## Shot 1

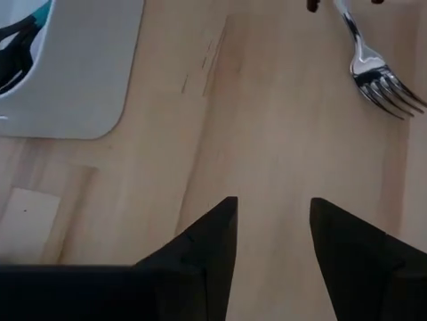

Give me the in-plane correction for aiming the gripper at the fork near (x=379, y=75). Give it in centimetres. right: 7.6cm / up: 4.5cm
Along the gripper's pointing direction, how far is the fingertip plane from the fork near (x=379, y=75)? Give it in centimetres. 10.8cm
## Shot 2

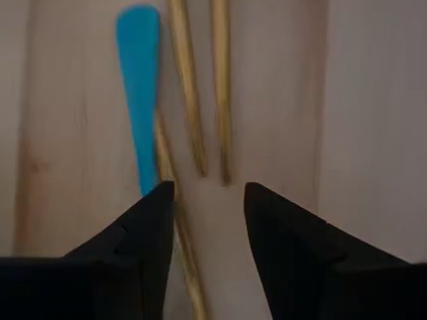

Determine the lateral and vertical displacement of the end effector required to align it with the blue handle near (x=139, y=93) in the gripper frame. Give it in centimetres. left: 3.1cm / up: 2.8cm
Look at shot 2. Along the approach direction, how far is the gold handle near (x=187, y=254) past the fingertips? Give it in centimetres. 1.9cm
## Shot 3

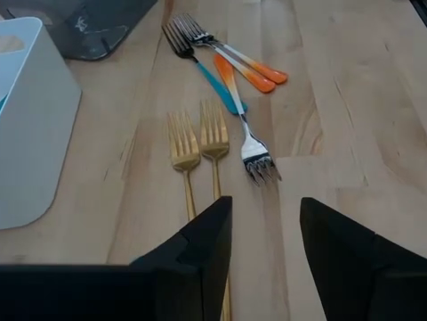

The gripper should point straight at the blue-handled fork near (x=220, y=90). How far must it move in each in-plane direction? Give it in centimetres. left: 3.7cm / up: 2.2cm
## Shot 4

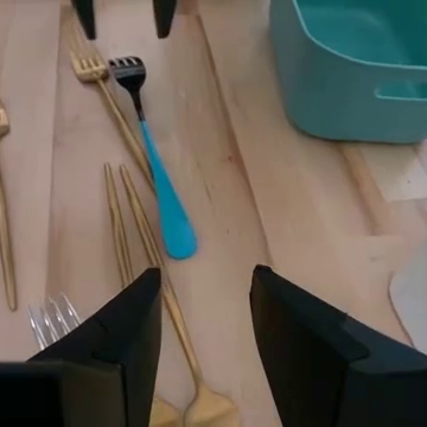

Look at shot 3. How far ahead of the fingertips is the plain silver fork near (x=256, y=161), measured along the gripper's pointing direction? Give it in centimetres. 14.8cm
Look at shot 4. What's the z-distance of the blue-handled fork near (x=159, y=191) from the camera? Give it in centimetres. 25.9cm
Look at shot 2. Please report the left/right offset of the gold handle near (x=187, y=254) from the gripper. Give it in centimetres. left: 0.9cm
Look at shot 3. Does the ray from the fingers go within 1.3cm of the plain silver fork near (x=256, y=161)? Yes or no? no
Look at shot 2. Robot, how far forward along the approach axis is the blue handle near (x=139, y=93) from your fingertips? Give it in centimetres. 4.3cm
